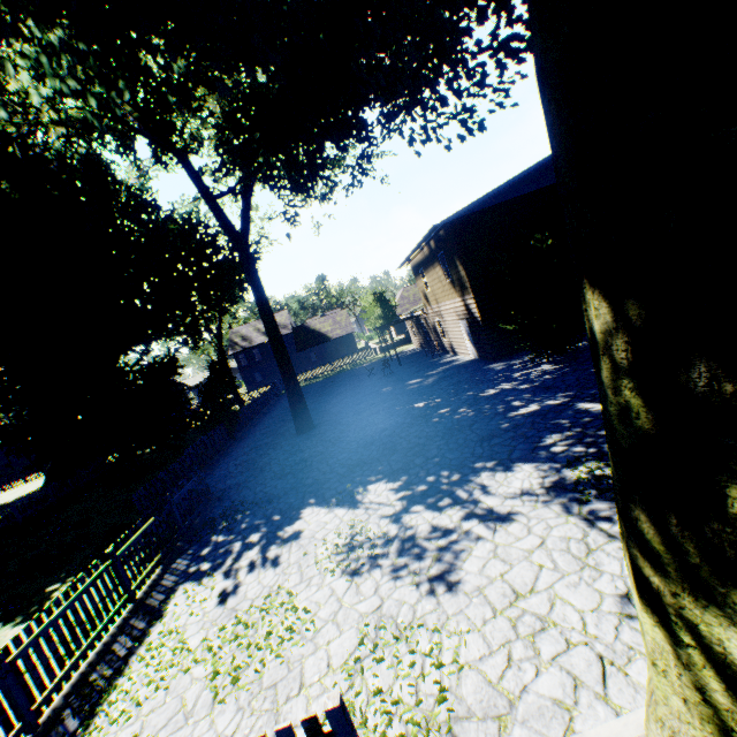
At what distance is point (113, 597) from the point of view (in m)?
7.27

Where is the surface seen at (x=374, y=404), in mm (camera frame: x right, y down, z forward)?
(310, 1778, 18062)

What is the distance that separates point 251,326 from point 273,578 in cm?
6292

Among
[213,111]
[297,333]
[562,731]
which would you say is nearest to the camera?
[562,731]

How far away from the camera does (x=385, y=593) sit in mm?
5449

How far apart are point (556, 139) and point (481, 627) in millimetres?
4930

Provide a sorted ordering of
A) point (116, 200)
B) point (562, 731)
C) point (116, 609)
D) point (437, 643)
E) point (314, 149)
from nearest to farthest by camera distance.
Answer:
point (562, 731)
point (437, 643)
point (116, 609)
point (314, 149)
point (116, 200)

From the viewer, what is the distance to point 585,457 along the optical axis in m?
6.95

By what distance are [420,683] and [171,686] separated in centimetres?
369

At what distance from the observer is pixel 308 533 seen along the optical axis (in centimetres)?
800

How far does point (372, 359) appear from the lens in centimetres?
4016

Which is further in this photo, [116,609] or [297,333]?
[297,333]

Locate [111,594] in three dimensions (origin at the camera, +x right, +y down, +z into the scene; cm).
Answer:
(-506, 444, 724)

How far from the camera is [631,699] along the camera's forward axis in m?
3.19

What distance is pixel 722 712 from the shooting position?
84.4 inches

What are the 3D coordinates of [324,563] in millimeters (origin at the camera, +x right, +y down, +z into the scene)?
(-808, 3559, 6719)

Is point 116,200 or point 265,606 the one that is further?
point 116,200

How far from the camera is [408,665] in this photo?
4176 mm

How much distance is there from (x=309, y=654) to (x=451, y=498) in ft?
12.1

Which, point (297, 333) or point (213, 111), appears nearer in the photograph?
point (213, 111)

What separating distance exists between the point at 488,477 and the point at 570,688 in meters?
4.29

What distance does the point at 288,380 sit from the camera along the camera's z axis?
56.4 feet

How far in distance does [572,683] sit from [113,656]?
7118mm
